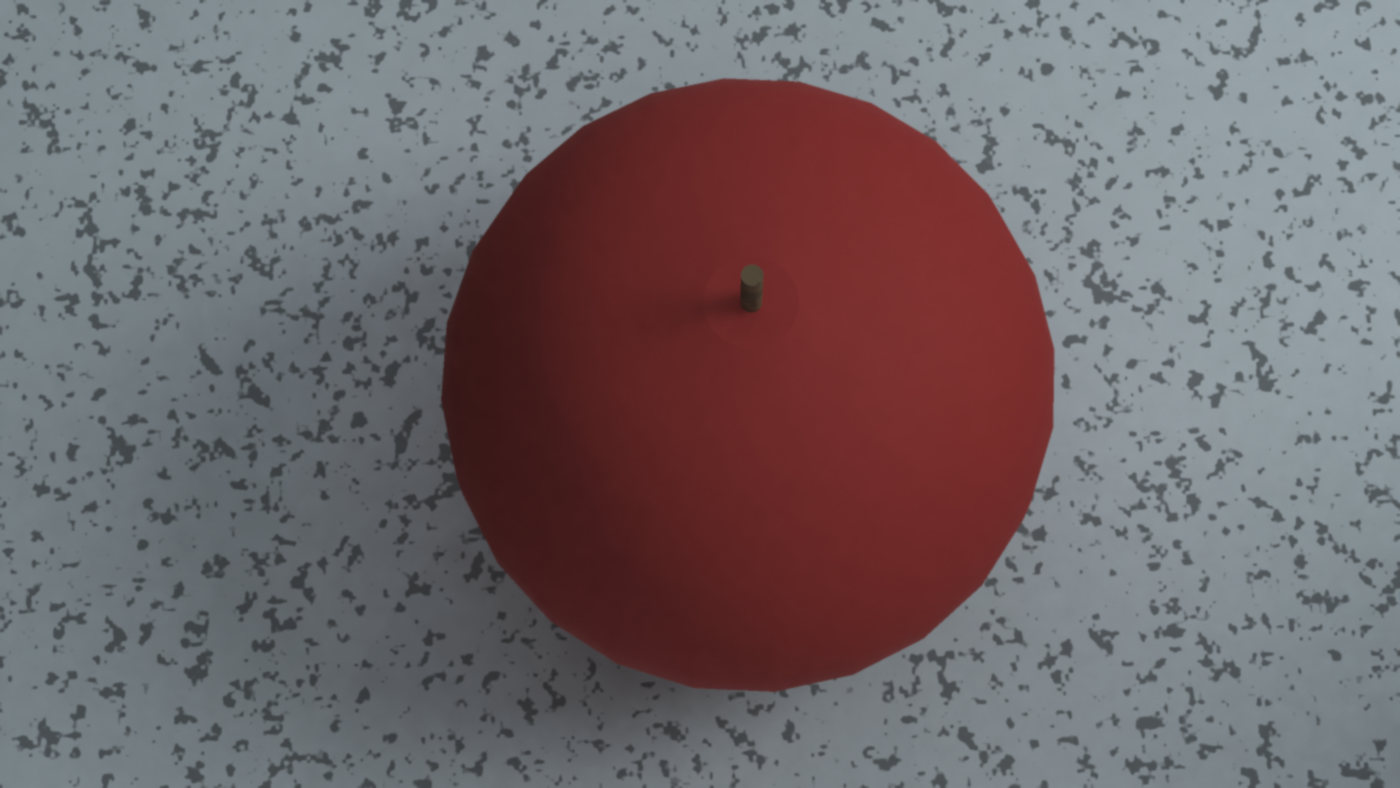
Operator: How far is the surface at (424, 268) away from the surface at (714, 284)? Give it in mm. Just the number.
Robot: 85
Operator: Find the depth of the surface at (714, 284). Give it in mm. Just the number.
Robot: 350
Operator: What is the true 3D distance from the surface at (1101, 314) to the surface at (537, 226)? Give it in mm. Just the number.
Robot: 96
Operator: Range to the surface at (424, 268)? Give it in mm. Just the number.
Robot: 425
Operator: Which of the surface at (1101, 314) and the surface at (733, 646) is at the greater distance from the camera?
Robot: surface at (1101, 314)
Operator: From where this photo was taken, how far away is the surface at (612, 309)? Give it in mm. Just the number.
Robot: 351
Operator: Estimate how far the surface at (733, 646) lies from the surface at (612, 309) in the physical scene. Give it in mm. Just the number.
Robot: 43
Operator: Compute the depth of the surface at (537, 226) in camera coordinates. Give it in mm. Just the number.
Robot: 363
